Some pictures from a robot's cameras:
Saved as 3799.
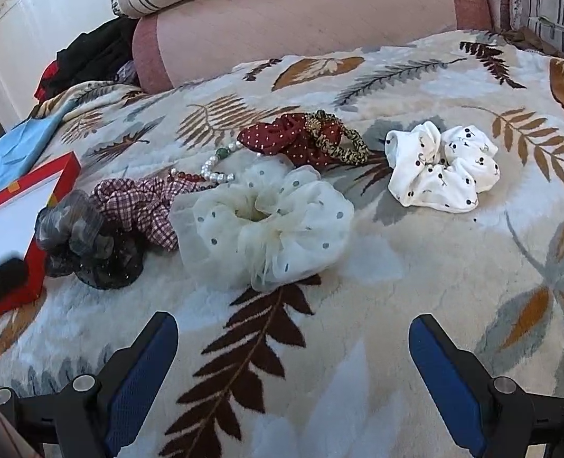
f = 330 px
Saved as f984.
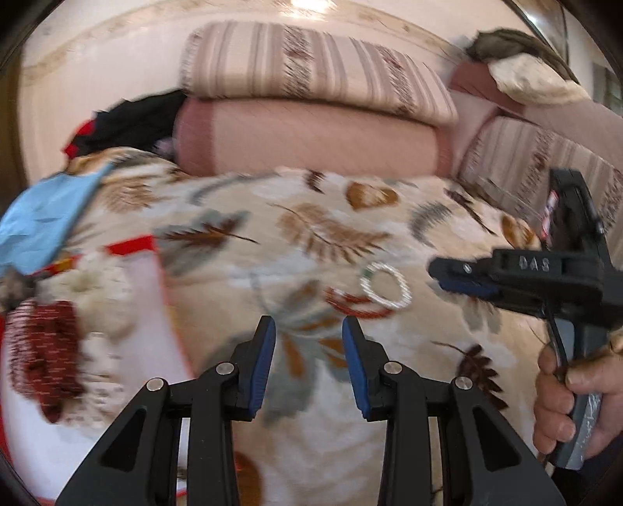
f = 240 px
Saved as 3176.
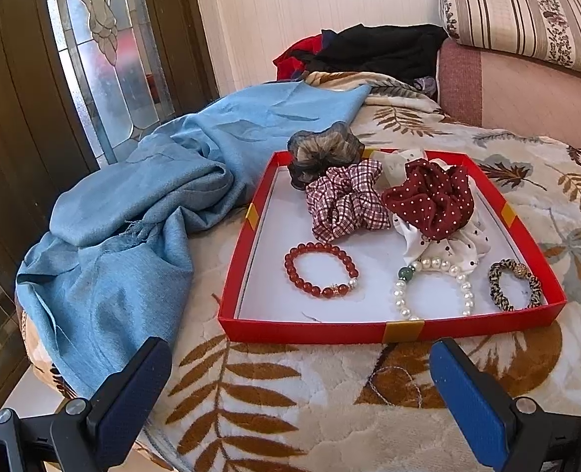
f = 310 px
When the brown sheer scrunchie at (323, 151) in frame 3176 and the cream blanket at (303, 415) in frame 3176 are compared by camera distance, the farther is the brown sheer scrunchie.
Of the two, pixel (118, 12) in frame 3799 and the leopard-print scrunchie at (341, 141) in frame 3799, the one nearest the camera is the leopard-print scrunchie at (341, 141) in frame 3799.
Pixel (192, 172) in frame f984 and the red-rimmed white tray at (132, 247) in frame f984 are 0.331 meters apart.
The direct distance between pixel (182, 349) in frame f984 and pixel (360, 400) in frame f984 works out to 0.160 meters.
